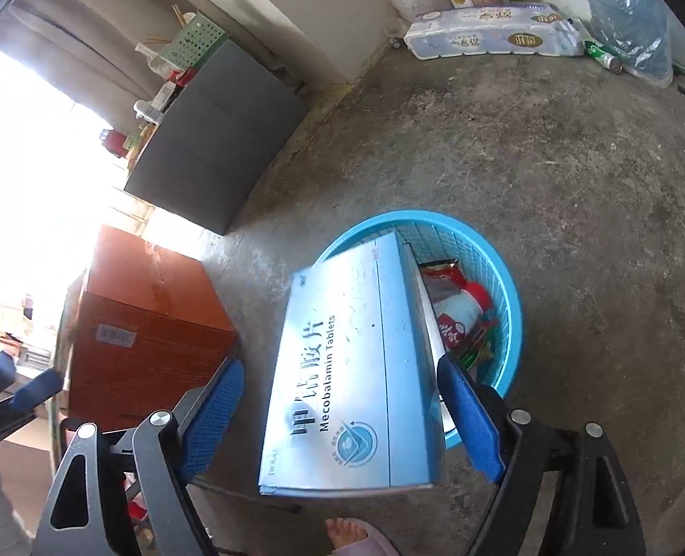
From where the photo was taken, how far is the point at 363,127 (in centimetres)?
71.9

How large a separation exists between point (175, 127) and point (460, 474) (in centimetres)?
105.9

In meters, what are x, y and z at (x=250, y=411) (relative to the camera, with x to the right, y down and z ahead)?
(-0.230, 0.335, 0.644)

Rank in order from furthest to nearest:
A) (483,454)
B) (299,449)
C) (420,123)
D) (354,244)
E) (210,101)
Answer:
(210,101)
(420,123)
(354,244)
(299,449)
(483,454)

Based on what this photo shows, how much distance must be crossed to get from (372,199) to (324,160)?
0.789 feet

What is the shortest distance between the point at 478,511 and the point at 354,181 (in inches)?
28.61

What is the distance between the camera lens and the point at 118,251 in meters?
0.64

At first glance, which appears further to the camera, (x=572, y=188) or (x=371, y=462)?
(x=572, y=188)

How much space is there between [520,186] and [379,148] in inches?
14.03

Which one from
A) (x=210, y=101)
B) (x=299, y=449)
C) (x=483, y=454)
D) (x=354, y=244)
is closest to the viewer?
(x=483, y=454)

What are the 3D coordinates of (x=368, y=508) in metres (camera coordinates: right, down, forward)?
(0.049, 0.424, 0.405)

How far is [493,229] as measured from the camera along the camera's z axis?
447mm

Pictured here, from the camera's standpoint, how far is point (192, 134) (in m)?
0.71

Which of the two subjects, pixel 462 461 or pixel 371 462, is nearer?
pixel 371 462

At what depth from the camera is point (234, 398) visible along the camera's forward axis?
0.10m

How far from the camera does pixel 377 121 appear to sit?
2.279ft

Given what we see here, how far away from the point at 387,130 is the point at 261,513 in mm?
1028

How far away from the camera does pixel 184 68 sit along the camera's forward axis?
2.030ft

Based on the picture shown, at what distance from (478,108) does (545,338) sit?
0.51 m

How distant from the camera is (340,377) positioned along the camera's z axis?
0.348 feet

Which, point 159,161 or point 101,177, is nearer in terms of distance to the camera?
point 159,161

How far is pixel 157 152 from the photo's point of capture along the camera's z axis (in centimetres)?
66.5

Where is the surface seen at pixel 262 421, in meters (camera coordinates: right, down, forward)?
(-0.193, 0.344, 0.613)
